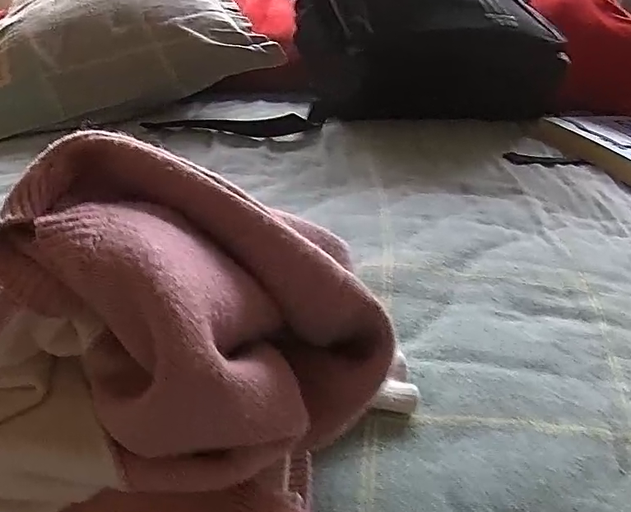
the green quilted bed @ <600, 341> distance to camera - 15.2 in
